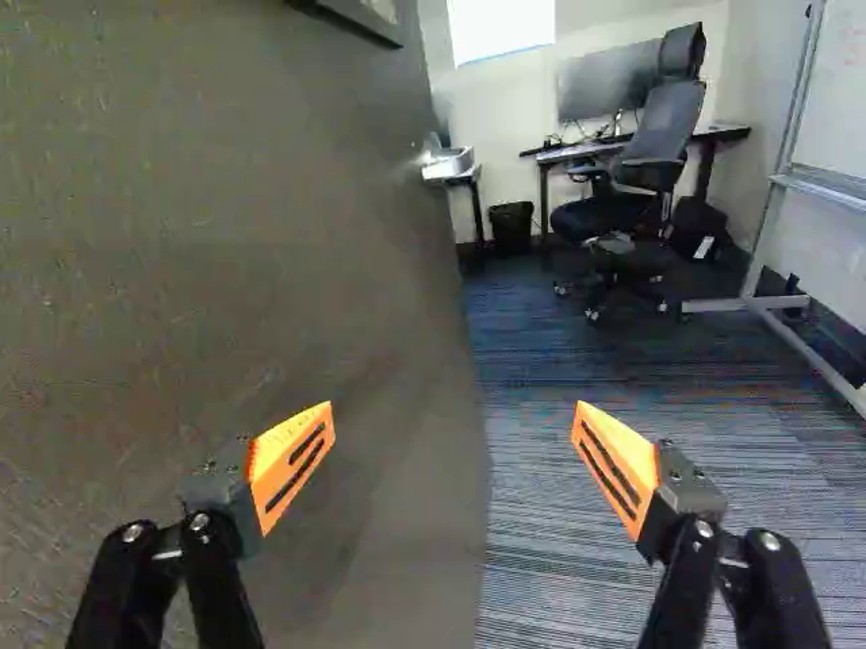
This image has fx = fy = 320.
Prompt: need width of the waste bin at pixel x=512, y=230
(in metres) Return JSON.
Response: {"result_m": 0.34}

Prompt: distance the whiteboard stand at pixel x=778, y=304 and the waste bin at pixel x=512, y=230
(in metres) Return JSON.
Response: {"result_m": 1.75}

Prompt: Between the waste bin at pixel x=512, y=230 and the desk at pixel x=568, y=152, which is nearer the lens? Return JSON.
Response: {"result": "desk"}

